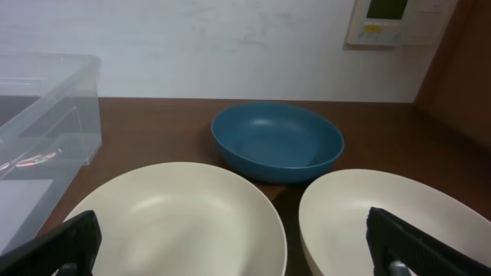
Is the blue bowl near (x=281, y=143) inside 53 cm of the manipulator's finger tips?
(a) No
(b) Yes
b
how far ahead of the gripper tips is the white bowl near (x=190, y=222) along its axis
(a) 47.7 cm
(b) 16.4 cm
(c) 81.4 cm
(d) 28.0 cm
b
From the tips of the fingers, how far forward along the approach axis is the container near (x=35, y=133)?
(a) 16.1 cm
(b) 8.4 cm
a
The white bowl near (x=190, y=222) is on the left or the right of the end effector?
(a) left
(b) right
a
